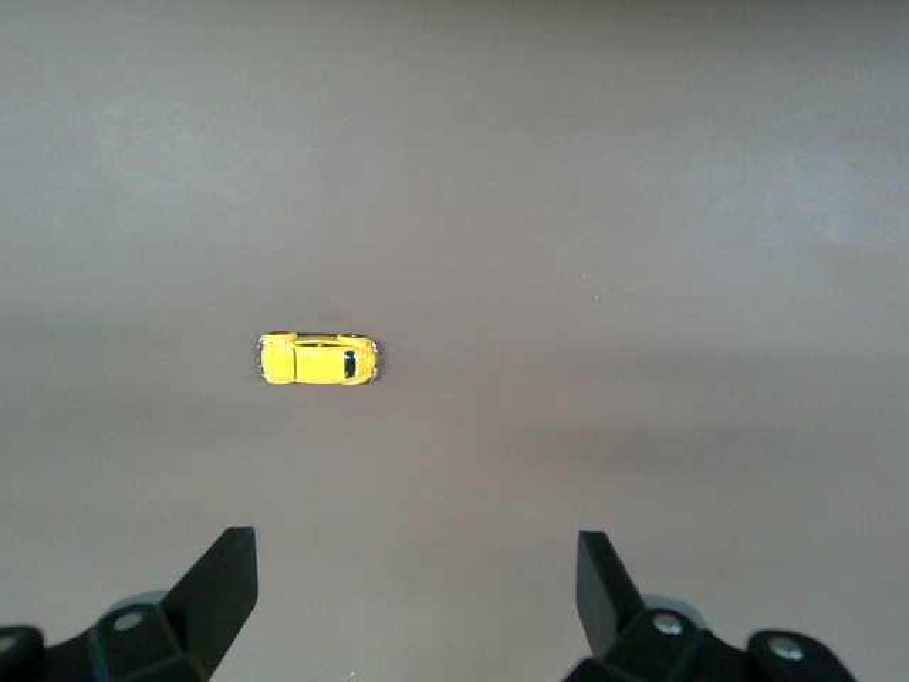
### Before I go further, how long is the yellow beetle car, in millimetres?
roughly 110 millimetres

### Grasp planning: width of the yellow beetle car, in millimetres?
roughly 44 millimetres

